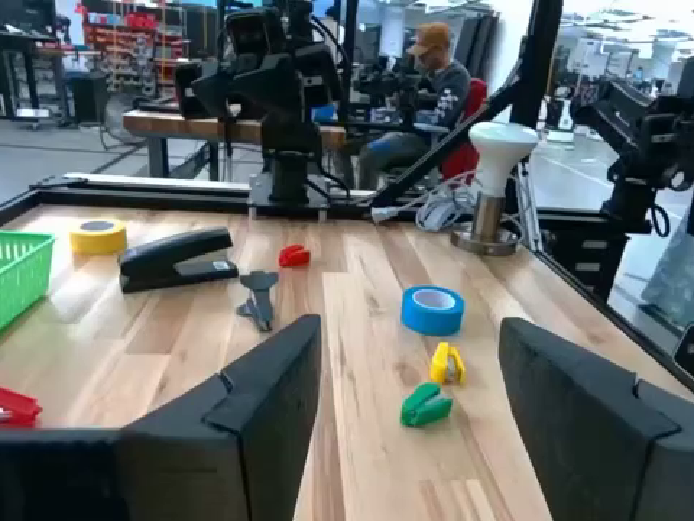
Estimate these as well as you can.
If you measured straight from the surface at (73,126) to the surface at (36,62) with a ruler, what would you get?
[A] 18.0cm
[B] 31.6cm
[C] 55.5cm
[C] 55.5cm
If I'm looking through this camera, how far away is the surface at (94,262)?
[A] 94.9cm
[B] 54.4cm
[B] 54.4cm
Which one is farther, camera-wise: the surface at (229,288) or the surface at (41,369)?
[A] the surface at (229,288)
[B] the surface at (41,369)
[A] the surface at (229,288)
